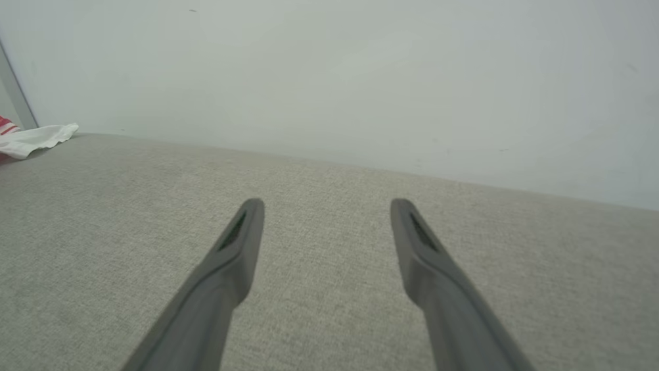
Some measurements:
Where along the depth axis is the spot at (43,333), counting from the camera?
The spot at (43,333) sits about 6.3 in away.
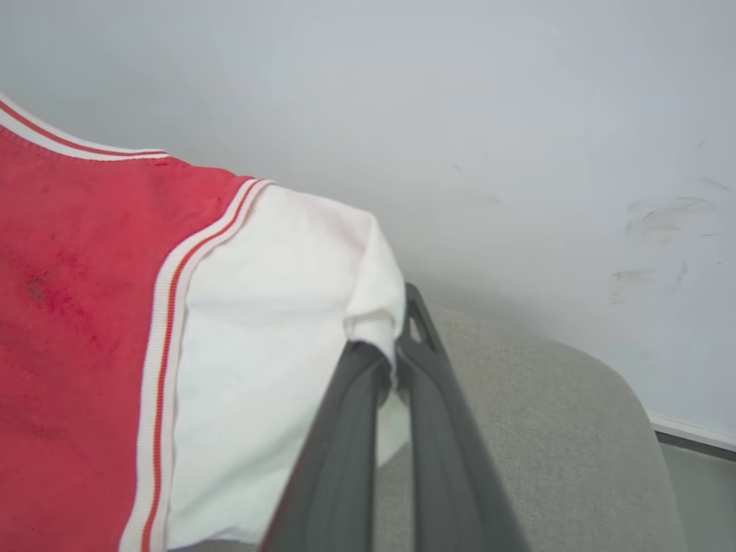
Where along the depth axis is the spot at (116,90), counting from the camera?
The spot at (116,90) sits about 18.3 in away.
